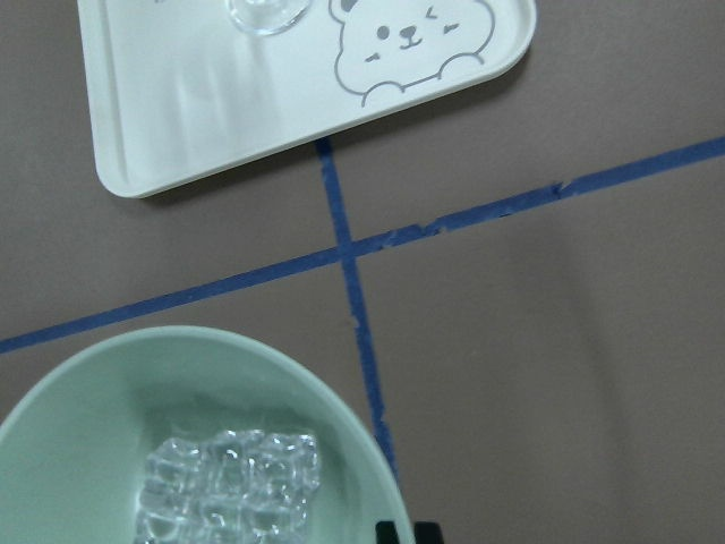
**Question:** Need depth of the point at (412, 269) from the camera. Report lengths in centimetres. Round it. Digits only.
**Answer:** 32

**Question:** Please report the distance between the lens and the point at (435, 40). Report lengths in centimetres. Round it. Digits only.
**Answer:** 33

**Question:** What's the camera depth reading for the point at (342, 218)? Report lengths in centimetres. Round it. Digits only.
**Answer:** 33

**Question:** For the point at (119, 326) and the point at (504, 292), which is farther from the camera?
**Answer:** point at (119, 326)

